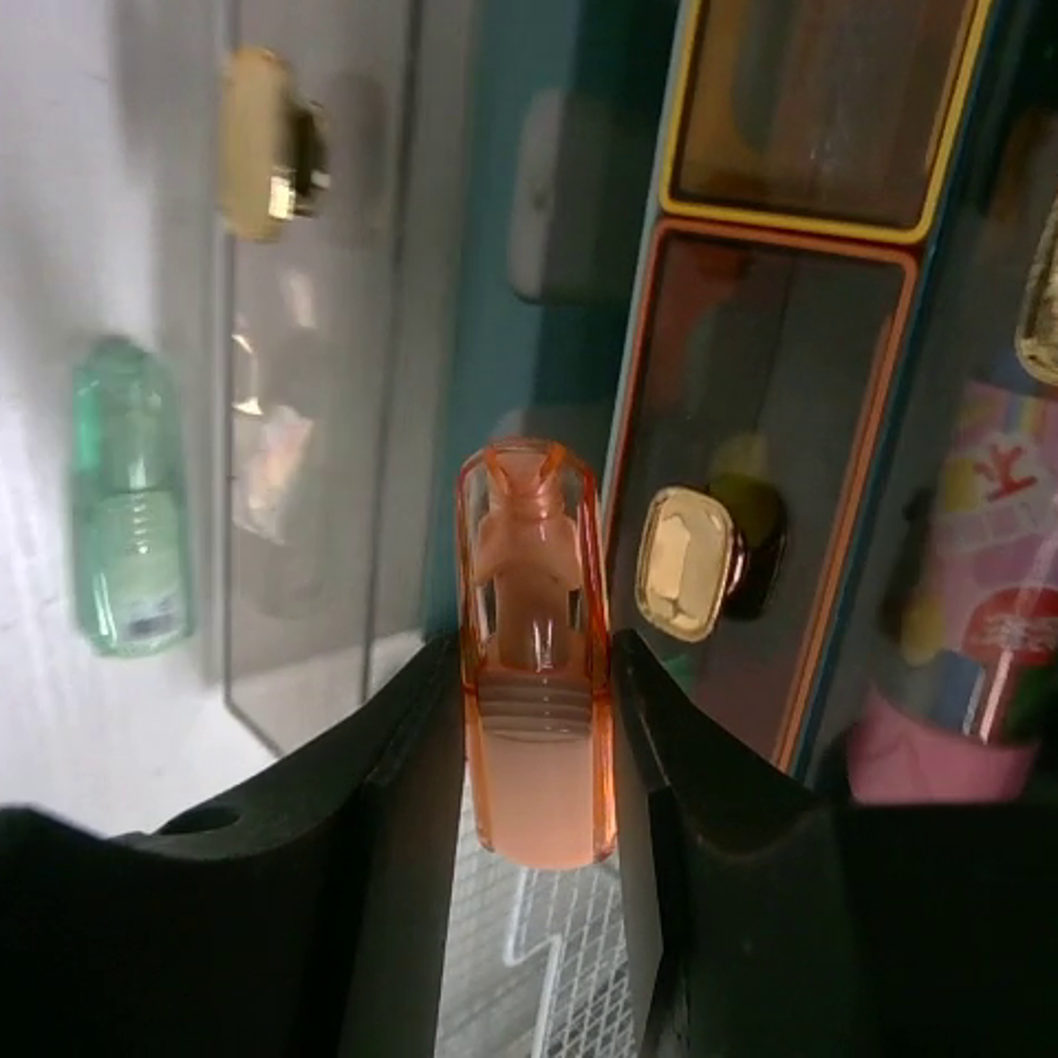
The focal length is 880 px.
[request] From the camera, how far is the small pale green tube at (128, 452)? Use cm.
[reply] 22.9 cm
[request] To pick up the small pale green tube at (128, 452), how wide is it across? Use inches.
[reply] 1.1 in
